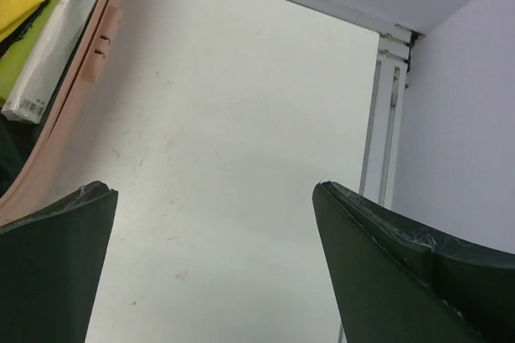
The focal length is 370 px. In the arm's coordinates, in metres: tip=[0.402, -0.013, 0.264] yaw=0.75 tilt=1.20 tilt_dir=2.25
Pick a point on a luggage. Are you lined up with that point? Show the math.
Luggage: pixel (77, 109)
Going straight down, the gripper lands at: (174, 232)
Gap right in the image ≈ -0.096 m
Gap up in the image ≈ 0.100 m
Image right, in the arm's axes = (cos(yaw), sin(yaw)) = (cos(0.75), sin(0.75)) = (0.732, 0.682)
Image up, in the arm's axes = (-sin(yaw), cos(yaw)) = (-0.682, 0.732)
Move = gap right · image right + gap up · image up = -0.096 · (0.732, 0.682) + 0.100 · (-0.682, 0.732) = (-0.138, 0.008) m
Target = tip + move = (0.402, -0.013) + (-0.138, 0.008) = (0.264, -0.005) m
Length of the move = √((-0.138)² + 0.008²) = 0.138 m
Lined up (within 0.02 m)? 0.138 ≥ 0.02, so no
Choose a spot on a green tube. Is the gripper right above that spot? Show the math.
Green tube: pixel (14, 75)
Going straight down, the gripper lands at: (174, 232)
Gap right in the image ≈ -0.167 m
Gap up in the image ≈ 0.146 m
Image right, in the arm's axes = (cos(yaw), sin(yaw)) = (cos(0.75), sin(0.75)) = (0.732, 0.682)
Image up, in the arm's axes = (-sin(yaw), cos(yaw)) = (-0.682, 0.732)
Move = gap right · image right + gap up · image up = -0.167 · (0.732, 0.682) + 0.146 · (-0.682, 0.732) = (-0.222, -0.007) m
Target = tip + move = (0.402, -0.013) + (-0.222, -0.007) = (0.180, -0.020) m
Length of the move = √((-0.222)² + (-0.007)²) = 0.222 m
Lined up (within 0.02 m)? 0.222 ≥ 0.02, so no
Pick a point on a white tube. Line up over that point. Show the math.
White tube: pixel (48, 50)
Going straight down, the gripper lands at: (174, 232)
Gap right in the image ≈ -0.133 m
Gap up in the image ≈ 0.165 m
Image right, in the arm's axes = (cos(yaw), sin(yaw)) = (cos(0.75), sin(0.75)) = (0.732, 0.682)
Image up, in the arm's axes = (-sin(yaw), cos(yaw)) = (-0.682, 0.732)
Move = gap right · image right + gap up · image up = -0.133 · (0.732, 0.682) + 0.165 · (-0.682, 0.732) = (-0.210, 0.030) m
Target = tip + move = (0.402, -0.013) + (-0.210, 0.030) = (0.192, 0.017) m
Length of the move = √((-0.210)² + 0.030²) = 0.212 m
Lined up already (within 0.02 m)? 0.212 ≥ 0.02, so no
